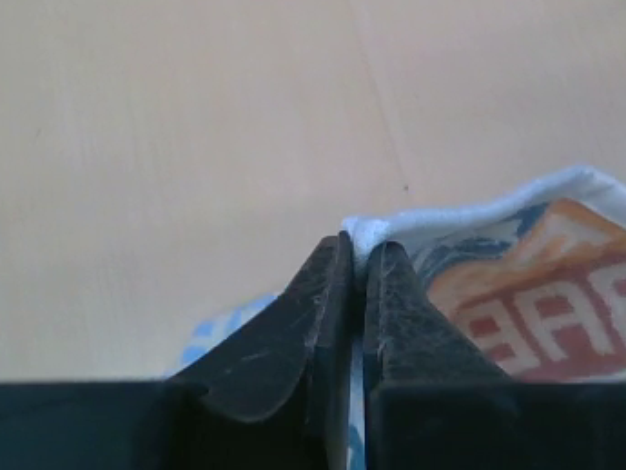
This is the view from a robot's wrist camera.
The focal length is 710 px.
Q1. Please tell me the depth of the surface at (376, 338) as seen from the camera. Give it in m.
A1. 0.092 m.

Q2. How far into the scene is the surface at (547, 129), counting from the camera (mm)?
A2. 422 mm.

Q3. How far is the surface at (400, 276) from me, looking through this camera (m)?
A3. 0.117 m.

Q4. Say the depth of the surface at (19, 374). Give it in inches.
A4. 17.1 in.

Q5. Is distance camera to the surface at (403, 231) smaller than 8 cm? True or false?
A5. False.

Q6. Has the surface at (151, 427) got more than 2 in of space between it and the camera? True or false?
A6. False.

